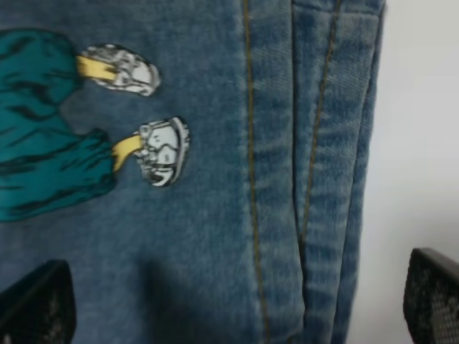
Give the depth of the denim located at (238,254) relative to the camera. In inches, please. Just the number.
6.5
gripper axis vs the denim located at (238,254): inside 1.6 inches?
yes
